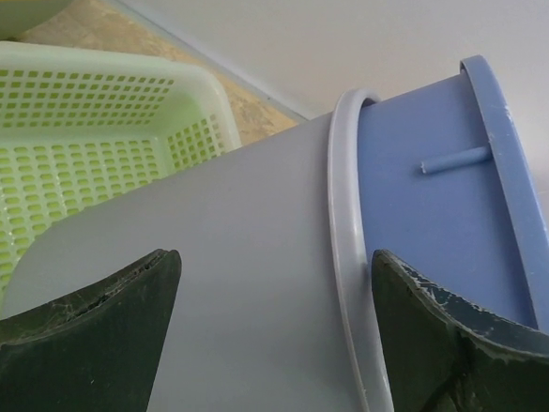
**Which way should I jog the tool to line it up with the green perforated basket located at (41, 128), left or right?**
left

**How far in front of the tool tip does the blue container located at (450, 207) sit along the approach axis, ignoring sideways offset, in centimeters?**
1.7

**i need the depth for the green perforated basket
I need it in centimeters.**
38.5

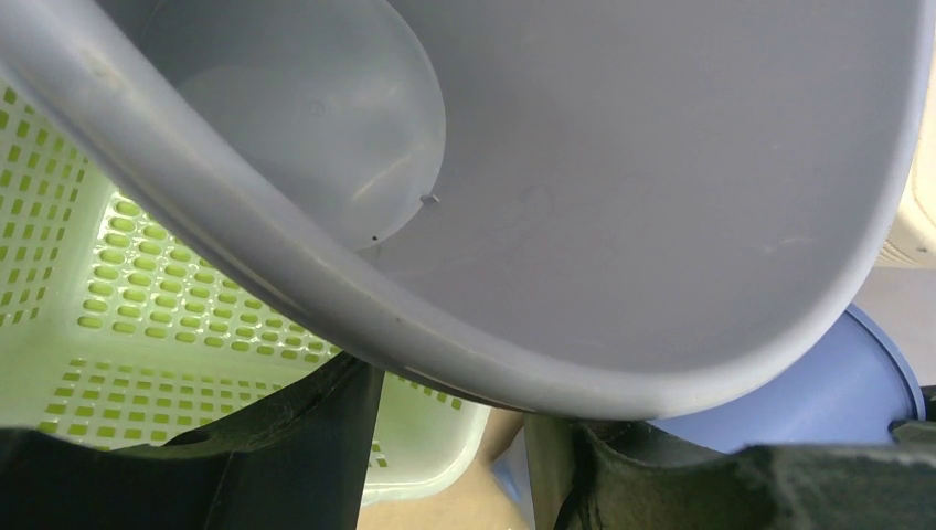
**Which way should I jog the tool to line it up with the green perforated basket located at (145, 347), left or right?**
left

**How far in front of the tool tip does the green perforated basket sit along the approach axis, ignoring sideways offset, in centimeters?**
7.4

**i need the depth for the blue container located at (833, 402)
I need it in centimeters.**
35.1

